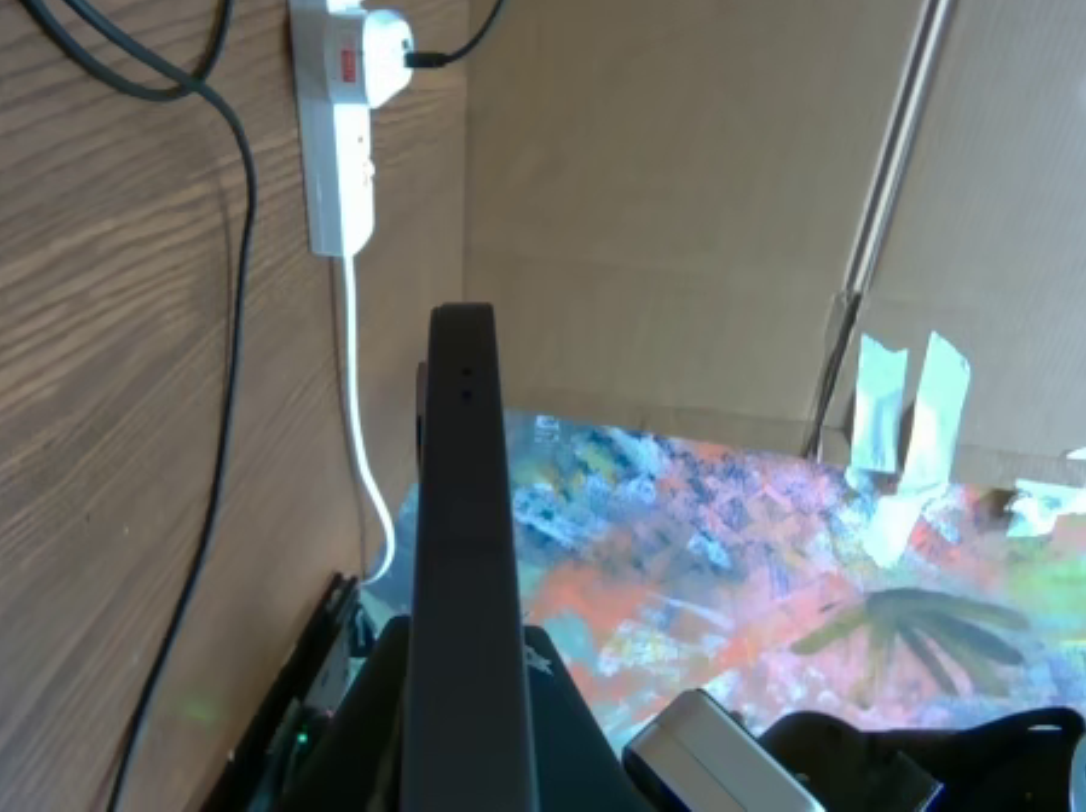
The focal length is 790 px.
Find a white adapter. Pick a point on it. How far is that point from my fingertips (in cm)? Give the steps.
Where the fingertips would meet: pixel (471, 656), depth ≈ 9.5 cm
White adapter: pixel (349, 39), depth ≈ 42.9 cm
Ahead = object depth − fingertip depth = 42.9 − 9.5 = 33.4 cm
Right of the fingertips ≈ -7.0 cm
Down from the fingertips ≈ -21.9 cm
Straight-line distance = √(ahead² + right² + down²) = √(33.4² + (-7.0)² + (-21.9)²) = 40.5 cm
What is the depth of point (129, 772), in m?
0.39
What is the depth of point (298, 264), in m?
0.50
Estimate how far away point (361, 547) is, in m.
0.71
